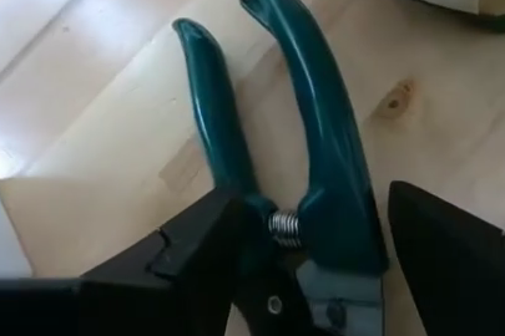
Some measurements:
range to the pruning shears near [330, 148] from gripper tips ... 20 millimeters.
